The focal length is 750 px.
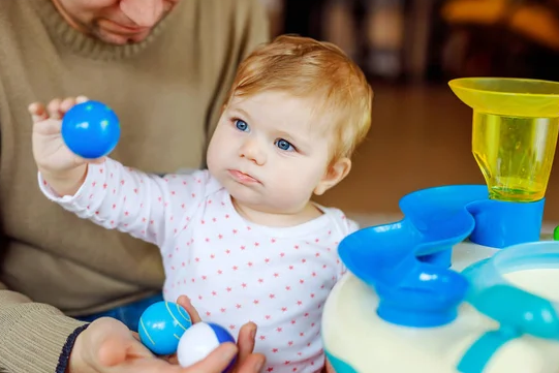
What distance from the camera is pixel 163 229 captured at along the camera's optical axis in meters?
0.97

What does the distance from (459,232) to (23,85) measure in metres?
0.61

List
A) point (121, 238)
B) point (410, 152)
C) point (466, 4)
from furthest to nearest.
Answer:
point (466, 4), point (410, 152), point (121, 238)

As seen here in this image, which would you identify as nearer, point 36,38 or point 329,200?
point 36,38

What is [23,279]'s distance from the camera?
43.0 inches

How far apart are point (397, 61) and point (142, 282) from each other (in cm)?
356

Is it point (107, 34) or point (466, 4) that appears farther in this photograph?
point (466, 4)

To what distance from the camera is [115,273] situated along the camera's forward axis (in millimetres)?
1140

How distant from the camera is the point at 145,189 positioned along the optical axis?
95 cm

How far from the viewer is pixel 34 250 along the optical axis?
1.09m

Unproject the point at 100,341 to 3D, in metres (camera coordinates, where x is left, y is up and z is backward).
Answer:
(0.18, -0.16, -0.76)

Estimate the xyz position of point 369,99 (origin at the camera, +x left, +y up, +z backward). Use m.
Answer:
(-0.12, 0.11, -0.96)

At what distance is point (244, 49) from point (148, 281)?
42 centimetres

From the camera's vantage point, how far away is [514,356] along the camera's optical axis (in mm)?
617

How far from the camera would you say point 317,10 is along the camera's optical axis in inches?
175

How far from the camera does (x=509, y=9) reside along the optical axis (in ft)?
13.9

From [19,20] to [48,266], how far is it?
13.9 inches

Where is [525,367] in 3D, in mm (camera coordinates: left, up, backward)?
(-200, -147, -608)

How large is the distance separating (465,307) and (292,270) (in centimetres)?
27

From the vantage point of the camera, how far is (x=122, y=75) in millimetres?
1103

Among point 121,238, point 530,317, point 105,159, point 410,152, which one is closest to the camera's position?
point 530,317

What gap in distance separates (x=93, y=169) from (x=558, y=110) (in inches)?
21.2

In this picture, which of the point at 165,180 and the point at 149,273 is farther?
the point at 149,273
